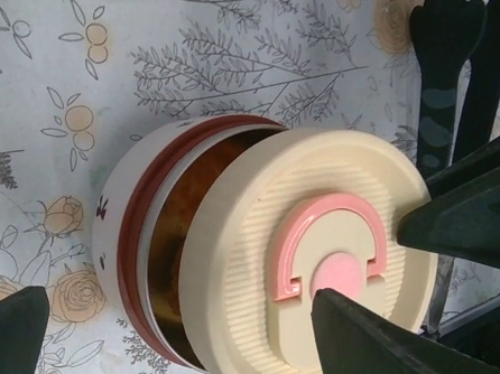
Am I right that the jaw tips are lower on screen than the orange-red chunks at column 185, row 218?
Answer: Yes.
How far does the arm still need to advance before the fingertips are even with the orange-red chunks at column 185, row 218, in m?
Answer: About 0.037 m.
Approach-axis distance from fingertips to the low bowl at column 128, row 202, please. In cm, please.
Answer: About 4.9 cm.
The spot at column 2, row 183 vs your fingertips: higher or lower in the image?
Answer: Higher.
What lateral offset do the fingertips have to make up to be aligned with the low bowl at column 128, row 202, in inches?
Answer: 0.8 in to the left.
